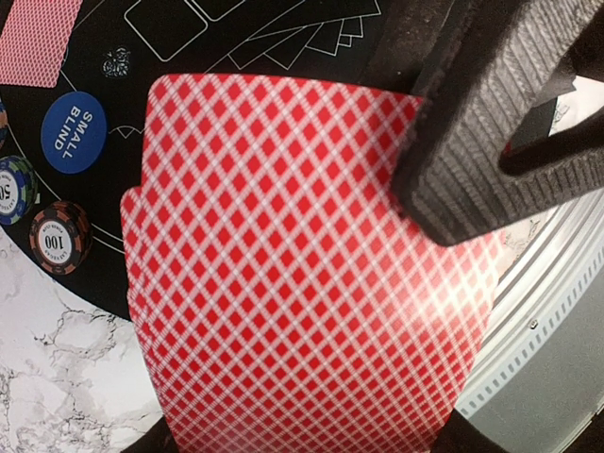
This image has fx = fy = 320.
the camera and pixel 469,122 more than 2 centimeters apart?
Yes
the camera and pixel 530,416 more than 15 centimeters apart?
Yes
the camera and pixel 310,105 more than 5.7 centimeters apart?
No
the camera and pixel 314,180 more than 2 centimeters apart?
Yes
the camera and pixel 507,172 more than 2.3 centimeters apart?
Yes
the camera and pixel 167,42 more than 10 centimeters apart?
Yes
